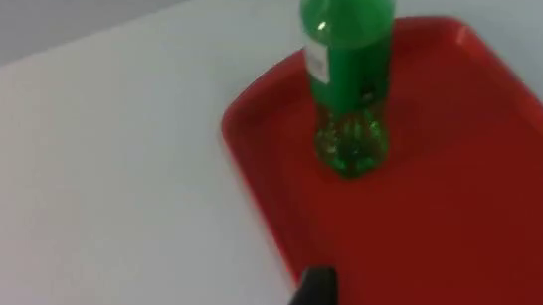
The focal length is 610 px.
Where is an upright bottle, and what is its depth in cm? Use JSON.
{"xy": [346, 60], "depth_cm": 38.4}
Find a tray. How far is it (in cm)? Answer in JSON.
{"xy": [498, 239], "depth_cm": 47.1}
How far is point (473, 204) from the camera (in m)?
0.491
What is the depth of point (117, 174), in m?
0.530
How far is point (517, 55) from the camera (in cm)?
58.7
